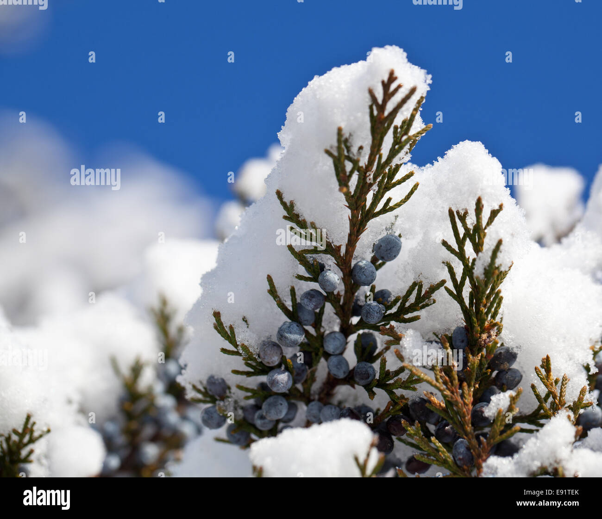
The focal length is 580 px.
Query: the camera and the spot at x=263, y=240 less than 10cm apart?
Result: no
Query: Please report the distance between the lens and the evergreen sprig at pixel x=477, y=349. Report lengths in cm.
Result: 13.9
Query: Would the spot at x=268, y=402 be more than 7cm from the camera in this shot?
Result: yes
Query: Is the spot at x=261, y=246 at less than 30cm from the camera?
Result: yes
Query: Say the depth of the cluster of blue berries at pixel x=301, y=364. Report lengths in cm.
Result: 15.4
Query: I want to know how far the spot at x=253, y=271 is from the camera. Report lengths in cm.
Result: 15.7
Query: How distant is the evergreen sprig at pixel x=477, y=349 from the cluster of blue berries at pixel x=301, y=364? Report lengths in cm.
Result: 4.5
